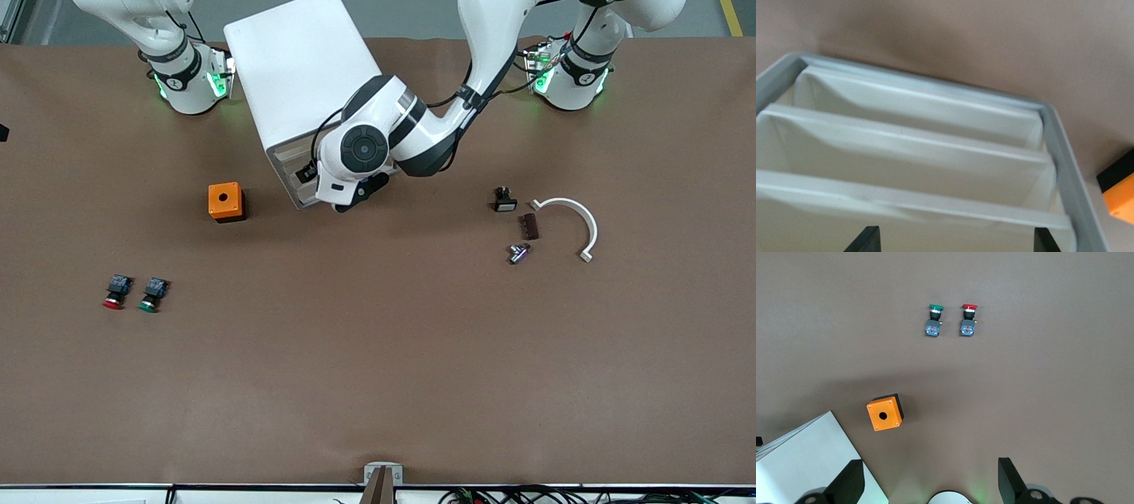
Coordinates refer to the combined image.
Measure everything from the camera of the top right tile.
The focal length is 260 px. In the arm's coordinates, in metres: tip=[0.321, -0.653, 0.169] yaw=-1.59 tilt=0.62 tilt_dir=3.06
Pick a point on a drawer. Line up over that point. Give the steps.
Drawer: at (891, 228)
Spot straight below the gripper: (960, 208)
Gap right in the image ≈ -0.053 m
Gap up in the image ≈ -0.021 m
Image right, in the arm's axes = (cos(yaw), sin(yaw)) = (cos(-1.59), sin(-1.59)) = (-0.019, -1.000)
Image up, in the arm's axes = (-sin(yaw), cos(yaw)) = (1.000, -0.019)
Move = gap right · image right + gap up · image up = -0.053 · (-0.019, -1.000) + (-0.021) · (1.000, -0.019) = (-0.020, 0.053) m
New position = tip + move = (0.321, -0.653) + (-0.020, 0.053) = (0.301, -0.600) m
Distance to move = √((-0.020)² + 0.053²) = 0.057 m
Lined up to begin with (within 0.02 m)? 0.057 ≥ 0.02, so no
